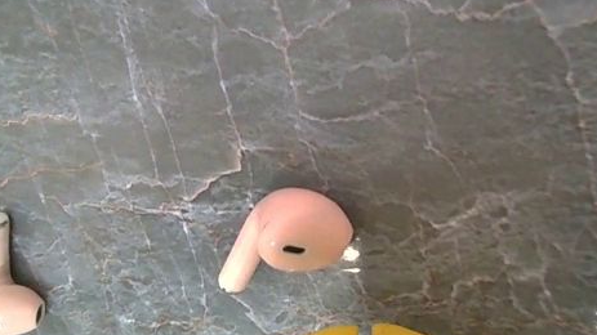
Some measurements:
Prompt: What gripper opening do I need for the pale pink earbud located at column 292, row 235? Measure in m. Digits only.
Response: 0.014

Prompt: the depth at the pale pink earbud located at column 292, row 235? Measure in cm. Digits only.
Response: 8.7

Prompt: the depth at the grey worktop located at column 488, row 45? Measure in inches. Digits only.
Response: 3.0

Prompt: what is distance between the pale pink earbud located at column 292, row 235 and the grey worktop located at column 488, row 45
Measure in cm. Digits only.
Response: 4.5

